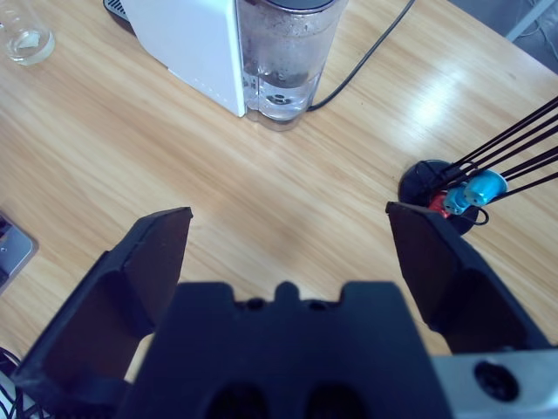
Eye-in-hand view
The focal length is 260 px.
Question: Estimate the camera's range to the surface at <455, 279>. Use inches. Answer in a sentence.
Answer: The camera is separated from the surface at <455, 279> by 2.9 in.

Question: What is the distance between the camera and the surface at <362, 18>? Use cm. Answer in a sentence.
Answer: The range from the camera to the surface at <362, 18> is 41.6 cm.

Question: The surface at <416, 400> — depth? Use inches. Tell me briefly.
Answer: The surface at <416, 400> sits 1.5 in from the camera.

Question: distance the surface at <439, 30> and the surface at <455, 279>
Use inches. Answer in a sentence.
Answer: A straight line from the surface at <439, 30> to the surface at <455, 279> would be 21.0 in long.

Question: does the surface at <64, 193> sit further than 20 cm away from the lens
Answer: yes

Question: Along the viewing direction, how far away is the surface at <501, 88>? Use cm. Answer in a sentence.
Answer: The surface at <501, 88> has a depth from the camera of 41.0 cm.

